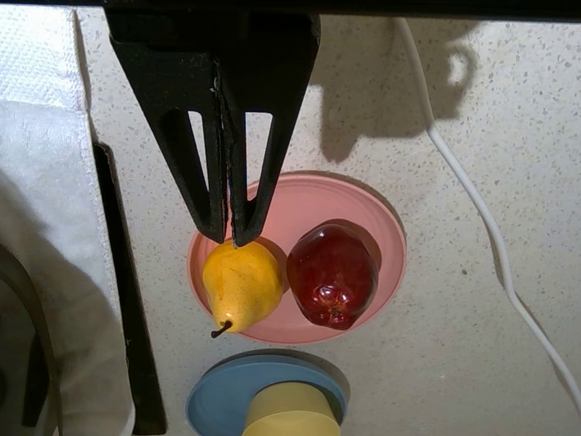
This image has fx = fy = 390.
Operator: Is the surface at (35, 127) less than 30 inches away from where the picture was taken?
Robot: Yes
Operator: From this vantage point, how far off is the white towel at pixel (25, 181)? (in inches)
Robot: 12.2 inches
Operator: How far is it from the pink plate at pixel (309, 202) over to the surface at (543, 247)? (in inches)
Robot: 8.7 inches
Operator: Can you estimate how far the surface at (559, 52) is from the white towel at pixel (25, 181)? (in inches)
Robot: 16.2 inches
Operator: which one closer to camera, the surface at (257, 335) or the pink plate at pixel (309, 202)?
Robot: The pink plate at pixel (309, 202)
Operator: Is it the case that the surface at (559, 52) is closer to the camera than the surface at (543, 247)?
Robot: Yes
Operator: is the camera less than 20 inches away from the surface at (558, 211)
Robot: Yes
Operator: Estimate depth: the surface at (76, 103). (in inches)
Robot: 11.0 inches
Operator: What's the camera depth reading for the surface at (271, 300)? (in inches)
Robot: 12.6 inches
